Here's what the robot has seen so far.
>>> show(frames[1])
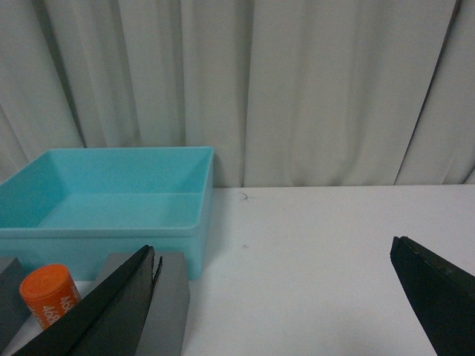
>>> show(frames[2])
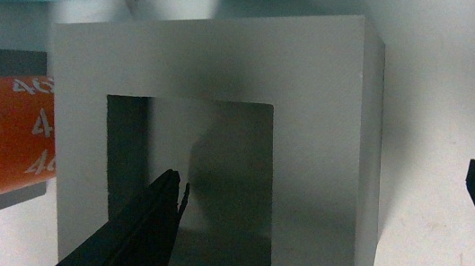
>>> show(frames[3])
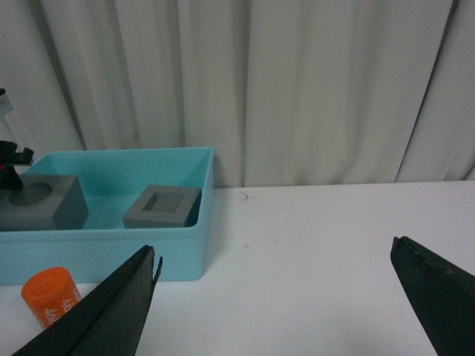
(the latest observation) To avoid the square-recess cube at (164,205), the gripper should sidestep right.
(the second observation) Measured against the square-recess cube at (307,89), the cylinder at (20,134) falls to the left in the image.
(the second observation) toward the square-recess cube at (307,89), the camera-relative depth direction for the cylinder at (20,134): closer
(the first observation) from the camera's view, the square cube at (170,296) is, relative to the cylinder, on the right.
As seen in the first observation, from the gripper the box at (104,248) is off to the left.
